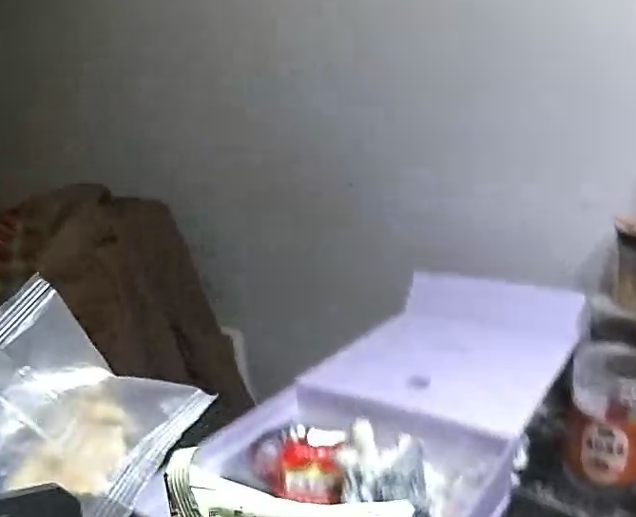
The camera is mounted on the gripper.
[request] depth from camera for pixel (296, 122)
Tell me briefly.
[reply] 89.9 cm.
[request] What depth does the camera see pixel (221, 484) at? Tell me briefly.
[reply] 10.9 cm or so.
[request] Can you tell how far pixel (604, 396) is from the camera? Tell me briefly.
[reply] It's roughly 41.8 cm from the lens.
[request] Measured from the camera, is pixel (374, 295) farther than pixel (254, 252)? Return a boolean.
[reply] False
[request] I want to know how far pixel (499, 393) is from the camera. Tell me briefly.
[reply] Looks like 49.3 cm.
